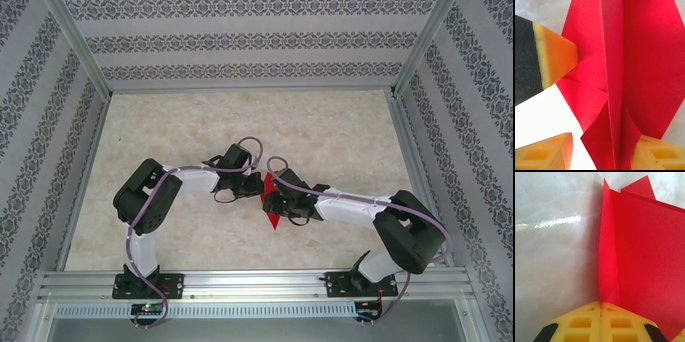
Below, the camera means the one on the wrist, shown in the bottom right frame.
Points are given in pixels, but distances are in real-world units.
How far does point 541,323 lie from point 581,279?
33mm

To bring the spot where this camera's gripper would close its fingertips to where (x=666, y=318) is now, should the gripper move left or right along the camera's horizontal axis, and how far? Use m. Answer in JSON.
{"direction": "right", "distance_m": 0.047}

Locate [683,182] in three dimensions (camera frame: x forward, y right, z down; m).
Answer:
(0.152, 0.091, -0.082)

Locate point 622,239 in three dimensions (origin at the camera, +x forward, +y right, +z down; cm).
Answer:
(9.3, 1.5, -1.1)

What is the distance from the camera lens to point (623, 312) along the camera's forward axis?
2.97 inches

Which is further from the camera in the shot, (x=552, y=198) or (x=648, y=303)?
(x=648, y=303)

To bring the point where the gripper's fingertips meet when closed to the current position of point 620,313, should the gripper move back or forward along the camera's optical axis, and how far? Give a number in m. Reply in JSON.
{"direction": "back", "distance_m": 0.020}

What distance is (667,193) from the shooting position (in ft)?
0.444

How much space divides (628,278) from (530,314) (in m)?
0.065

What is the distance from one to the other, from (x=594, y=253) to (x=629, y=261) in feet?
0.080

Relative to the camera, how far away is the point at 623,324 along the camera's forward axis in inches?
2.84

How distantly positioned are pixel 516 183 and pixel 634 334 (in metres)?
0.081

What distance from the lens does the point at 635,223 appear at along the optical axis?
0.280 feet

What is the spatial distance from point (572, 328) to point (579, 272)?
0.035 m

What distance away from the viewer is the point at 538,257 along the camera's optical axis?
0.234 feet

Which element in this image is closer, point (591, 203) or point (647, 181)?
point (591, 203)

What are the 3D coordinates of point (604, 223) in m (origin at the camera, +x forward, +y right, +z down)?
(0.088, 0.003, -0.021)

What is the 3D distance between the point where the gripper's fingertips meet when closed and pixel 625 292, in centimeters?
2.1

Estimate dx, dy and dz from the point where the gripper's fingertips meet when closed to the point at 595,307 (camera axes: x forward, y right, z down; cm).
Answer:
(-1.2, -0.4, -0.5)

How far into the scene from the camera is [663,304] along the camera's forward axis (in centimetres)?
9.5

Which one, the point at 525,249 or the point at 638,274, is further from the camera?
the point at 638,274

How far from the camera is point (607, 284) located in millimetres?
96

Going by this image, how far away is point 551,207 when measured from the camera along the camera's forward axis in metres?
0.070

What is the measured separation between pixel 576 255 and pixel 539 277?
0.078 ft

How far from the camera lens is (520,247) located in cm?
6.5
